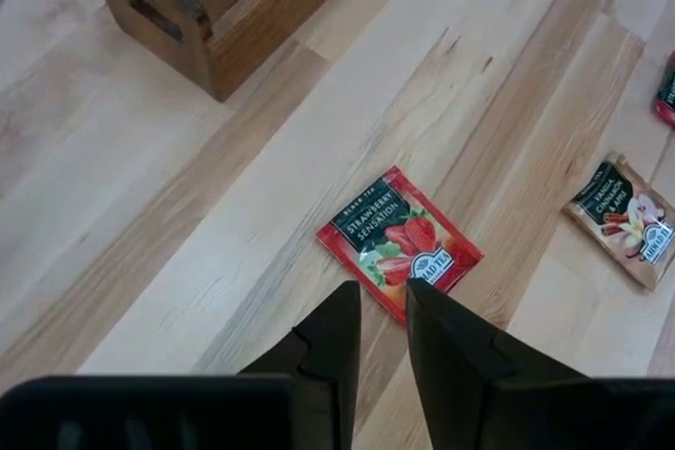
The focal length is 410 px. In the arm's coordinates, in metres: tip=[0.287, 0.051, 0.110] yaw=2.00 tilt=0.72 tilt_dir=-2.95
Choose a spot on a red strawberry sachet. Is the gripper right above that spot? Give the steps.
Red strawberry sachet: at (389, 236)
Spot straight below the gripper: (325, 337)
Gap right in the image ≈ 0.034 m
Gap up in the image ≈ 0.056 m
Image right, in the arm's axes = (cos(yaw), sin(yaw)) = (cos(2.00), sin(2.00)) = (-0.416, 0.909)
Image up, in the arm's axes = (-sin(yaw), cos(yaw)) = (-0.909, -0.416)
Move = gap right · image right + gap up · image up = 0.034 · (-0.416, 0.909) + 0.056 · (-0.909, -0.416) = (-0.065, 0.008) m
Goal = tip + move = (0.287, 0.051) + (-0.065, 0.008) = (0.222, 0.059) m
Distance to move = √((-0.065)² + 0.008²) = 0.065 m
Lined up (within 0.02 m)? 0.065 ≥ 0.02, so no
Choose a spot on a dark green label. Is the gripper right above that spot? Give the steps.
Dark green label: at (603, 198)
Spot straight below the gripper: (325, 337)
Gap right in the image ≈ 0.178 m
Gap up in the image ≈ 0.089 m
Image right, in the arm's axes = (cos(yaw), sin(yaw)) = (cos(2.00), sin(2.00)) = (-0.416, 0.909)
Image up, in the arm's axes = (-sin(yaw), cos(yaw)) = (-0.909, -0.416)
Move = gap right · image right + gap up · image up = 0.178 · (-0.416, 0.909) + 0.089 · (-0.909, -0.416) = (-0.155, 0.125) m
Goal = tip + move = (0.287, 0.051) + (-0.155, 0.125) = (0.132, 0.176) m
Distance to move = √((-0.155)² + 0.125²) = 0.199 m
Lined up (within 0.02 m)? 0.199 ≥ 0.02, so no
